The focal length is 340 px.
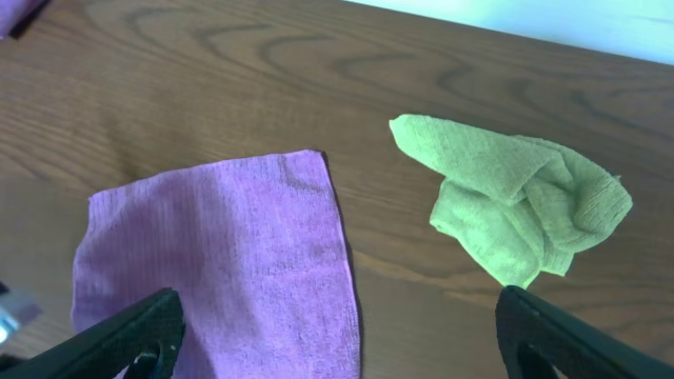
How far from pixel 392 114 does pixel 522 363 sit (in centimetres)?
37.4

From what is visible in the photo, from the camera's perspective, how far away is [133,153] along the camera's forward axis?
43.0 centimetres

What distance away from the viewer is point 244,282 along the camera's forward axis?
1.245ft

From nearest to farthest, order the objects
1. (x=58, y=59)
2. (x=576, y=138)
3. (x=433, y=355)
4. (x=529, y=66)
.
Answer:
1. (x=433, y=355)
2. (x=576, y=138)
3. (x=529, y=66)
4. (x=58, y=59)

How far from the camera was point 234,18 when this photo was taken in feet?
1.57

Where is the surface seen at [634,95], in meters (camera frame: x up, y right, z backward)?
(0.116, 0.376, -0.424)

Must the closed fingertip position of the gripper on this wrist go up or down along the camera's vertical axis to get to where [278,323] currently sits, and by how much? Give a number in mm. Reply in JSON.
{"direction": "down", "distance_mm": 111}

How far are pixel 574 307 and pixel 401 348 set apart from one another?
0.19 metres

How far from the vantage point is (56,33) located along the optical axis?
0.48m

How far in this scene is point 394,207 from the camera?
398 mm

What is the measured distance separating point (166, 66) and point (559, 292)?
55.5 centimetres

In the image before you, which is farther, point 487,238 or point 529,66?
point 529,66

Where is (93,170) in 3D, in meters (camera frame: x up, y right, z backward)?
(0.022, -0.302, -0.426)

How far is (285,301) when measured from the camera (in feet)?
1.22

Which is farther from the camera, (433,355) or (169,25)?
(169,25)

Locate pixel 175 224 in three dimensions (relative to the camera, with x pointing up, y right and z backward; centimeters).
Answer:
(-4.3, -18.6, -40.0)

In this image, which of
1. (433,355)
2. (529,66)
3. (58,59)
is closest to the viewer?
(433,355)

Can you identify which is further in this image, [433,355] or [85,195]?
[85,195]

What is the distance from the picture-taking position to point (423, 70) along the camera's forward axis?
445mm

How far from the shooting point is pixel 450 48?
0.45m

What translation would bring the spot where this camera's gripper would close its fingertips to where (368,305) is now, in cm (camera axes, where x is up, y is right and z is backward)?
(-9.3, 3.7, -27.6)

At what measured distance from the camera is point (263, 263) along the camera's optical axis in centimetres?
38.4

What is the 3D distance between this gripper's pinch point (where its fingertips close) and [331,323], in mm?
292

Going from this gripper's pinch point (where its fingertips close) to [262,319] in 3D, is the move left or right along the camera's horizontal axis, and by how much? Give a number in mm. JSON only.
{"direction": "left", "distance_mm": 77}

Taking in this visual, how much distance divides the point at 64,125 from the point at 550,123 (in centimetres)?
62.0

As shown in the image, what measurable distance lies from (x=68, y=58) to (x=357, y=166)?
0.43 m

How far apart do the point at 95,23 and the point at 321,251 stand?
461 millimetres
